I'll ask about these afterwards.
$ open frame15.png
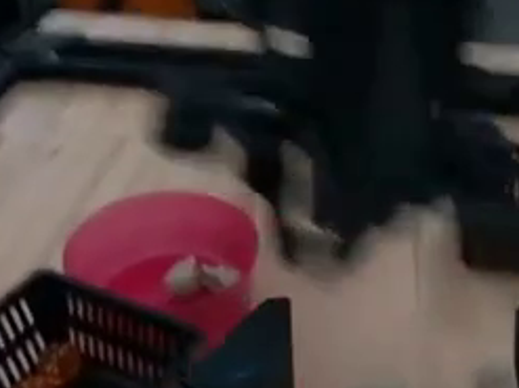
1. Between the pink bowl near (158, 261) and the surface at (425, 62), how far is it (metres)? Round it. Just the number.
0.30
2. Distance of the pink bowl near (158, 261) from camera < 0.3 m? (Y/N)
N
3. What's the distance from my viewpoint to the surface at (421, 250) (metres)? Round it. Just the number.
0.49
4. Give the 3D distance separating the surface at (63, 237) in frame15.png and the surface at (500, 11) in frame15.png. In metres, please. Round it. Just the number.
2.97
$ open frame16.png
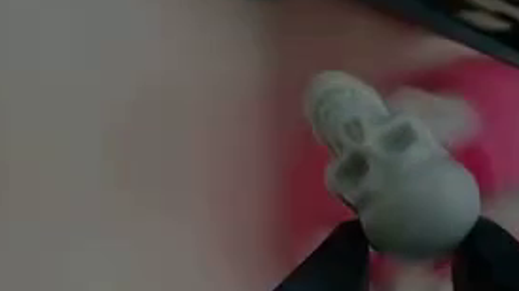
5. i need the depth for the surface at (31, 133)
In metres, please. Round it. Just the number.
0.19
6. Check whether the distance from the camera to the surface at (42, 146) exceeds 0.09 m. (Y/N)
Y
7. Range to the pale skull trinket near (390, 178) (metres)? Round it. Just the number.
0.10
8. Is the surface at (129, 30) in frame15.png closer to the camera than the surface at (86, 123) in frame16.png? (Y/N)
N
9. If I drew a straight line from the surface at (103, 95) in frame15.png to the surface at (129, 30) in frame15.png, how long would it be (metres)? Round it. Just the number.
0.14
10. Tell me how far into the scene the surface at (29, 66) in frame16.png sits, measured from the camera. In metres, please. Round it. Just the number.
0.18
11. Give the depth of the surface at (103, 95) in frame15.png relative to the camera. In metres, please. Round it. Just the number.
0.70
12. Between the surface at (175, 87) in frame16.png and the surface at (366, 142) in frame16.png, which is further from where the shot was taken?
surface at (175, 87) in frame16.png
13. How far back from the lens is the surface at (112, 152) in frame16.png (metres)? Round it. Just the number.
0.19
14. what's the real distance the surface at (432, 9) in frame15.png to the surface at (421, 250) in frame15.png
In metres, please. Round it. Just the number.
0.31
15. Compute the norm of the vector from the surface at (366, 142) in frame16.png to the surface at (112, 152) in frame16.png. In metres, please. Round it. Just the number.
0.11
